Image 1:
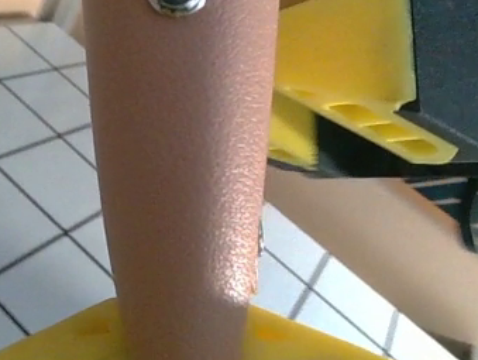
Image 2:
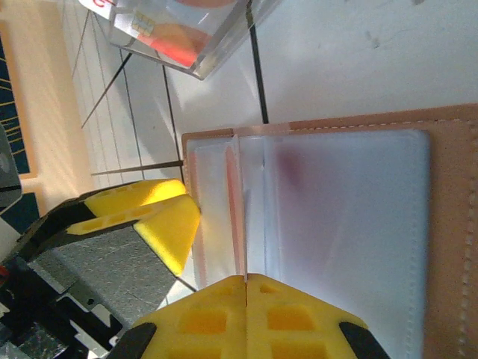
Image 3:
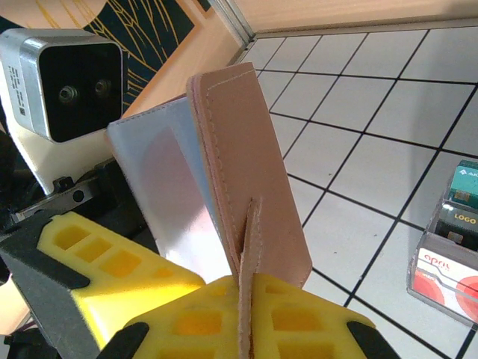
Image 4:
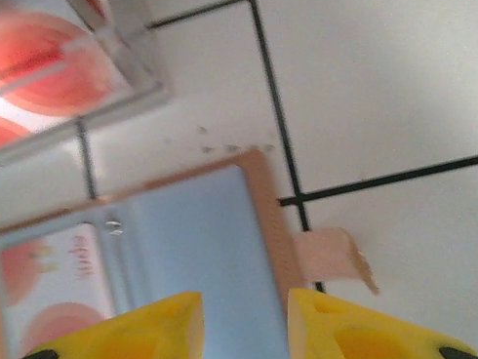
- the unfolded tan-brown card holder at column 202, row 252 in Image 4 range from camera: 176mm
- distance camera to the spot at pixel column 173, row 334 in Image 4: 70mm
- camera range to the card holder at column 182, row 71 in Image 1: 57mm
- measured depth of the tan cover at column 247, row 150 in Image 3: 107mm
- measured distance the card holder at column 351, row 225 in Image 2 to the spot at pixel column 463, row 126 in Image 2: 40mm
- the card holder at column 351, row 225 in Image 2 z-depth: 90mm
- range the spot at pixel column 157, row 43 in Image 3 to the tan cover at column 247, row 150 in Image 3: 683mm
